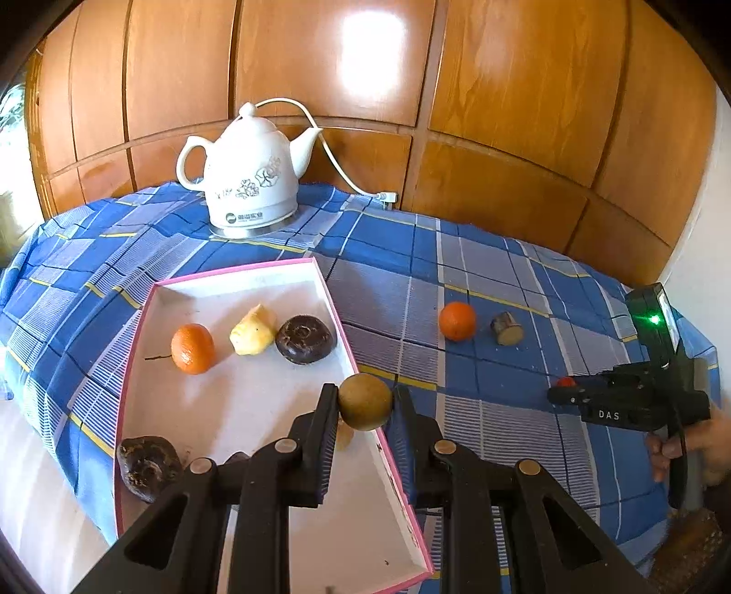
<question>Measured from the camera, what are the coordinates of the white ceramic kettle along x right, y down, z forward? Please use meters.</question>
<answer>(-0.149, -0.201, 0.320)</answer>
